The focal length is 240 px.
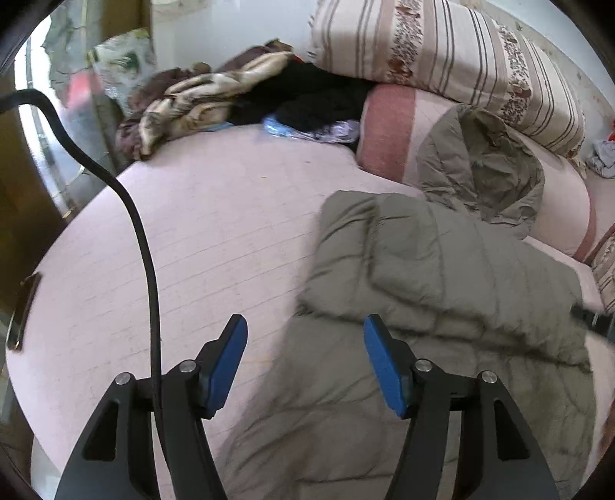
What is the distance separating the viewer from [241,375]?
0.642ft

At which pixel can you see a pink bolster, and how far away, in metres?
(388, 131), 0.427 metres

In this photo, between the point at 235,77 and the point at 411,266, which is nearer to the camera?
the point at 411,266

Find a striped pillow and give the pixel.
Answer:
(442,58)

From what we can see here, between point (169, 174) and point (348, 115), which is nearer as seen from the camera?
point (169, 174)

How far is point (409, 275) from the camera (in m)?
0.200

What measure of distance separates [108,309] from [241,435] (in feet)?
0.744

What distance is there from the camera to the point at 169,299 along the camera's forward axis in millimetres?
239

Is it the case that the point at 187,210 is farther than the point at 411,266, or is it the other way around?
the point at 187,210

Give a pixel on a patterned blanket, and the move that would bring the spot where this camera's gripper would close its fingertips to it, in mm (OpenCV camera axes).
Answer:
[192, 100], offset (-289, -432, 324)

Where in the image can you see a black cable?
[142, 239]

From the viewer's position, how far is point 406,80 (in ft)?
1.290

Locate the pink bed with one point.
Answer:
[215,231]

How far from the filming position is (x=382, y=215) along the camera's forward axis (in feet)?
0.781

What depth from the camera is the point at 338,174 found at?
434 mm

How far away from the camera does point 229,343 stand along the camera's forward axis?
3.56 inches

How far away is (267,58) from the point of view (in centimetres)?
44.9

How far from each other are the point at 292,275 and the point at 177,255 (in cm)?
15.7

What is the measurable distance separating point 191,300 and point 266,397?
5.54 inches

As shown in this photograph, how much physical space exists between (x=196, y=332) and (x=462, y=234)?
0.311 meters

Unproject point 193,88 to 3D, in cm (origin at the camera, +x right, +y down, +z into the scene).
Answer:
(-28.6, -42.8, 43.9)

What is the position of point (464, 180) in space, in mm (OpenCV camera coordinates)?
(255, -123, 304)
